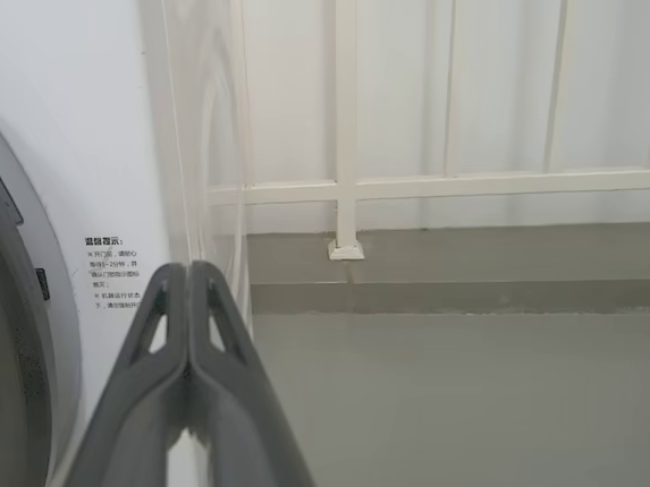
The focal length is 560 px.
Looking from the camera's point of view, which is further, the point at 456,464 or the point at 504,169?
the point at 504,169

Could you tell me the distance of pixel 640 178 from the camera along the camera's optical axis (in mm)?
1265

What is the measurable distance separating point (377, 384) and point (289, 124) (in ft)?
1.995

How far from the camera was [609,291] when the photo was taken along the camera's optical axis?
3.926 feet

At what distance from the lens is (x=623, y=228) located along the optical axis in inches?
56.28

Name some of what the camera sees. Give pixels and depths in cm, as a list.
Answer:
- pale wall (403, 7): 123.8 cm
- smooth grey floor (577, 460): 85.0 cm
- white barred railing (346, 7): 110.9 cm

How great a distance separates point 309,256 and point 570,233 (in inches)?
22.38

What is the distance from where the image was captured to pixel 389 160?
1.347 meters

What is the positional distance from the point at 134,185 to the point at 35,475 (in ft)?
0.576

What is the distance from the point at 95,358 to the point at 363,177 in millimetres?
1092

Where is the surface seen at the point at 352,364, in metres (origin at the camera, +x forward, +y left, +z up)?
(1.035, -0.042, -0.212)

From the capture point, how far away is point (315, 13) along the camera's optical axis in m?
1.205

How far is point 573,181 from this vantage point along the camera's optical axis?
1.262 metres

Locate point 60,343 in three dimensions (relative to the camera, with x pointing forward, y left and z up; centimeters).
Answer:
(28.0, 14.2, -5.5)

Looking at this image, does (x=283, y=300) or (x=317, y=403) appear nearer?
(x=317, y=403)

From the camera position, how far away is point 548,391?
98.9 centimetres

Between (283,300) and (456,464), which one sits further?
(283,300)

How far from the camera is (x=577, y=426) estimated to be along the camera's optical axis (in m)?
0.914
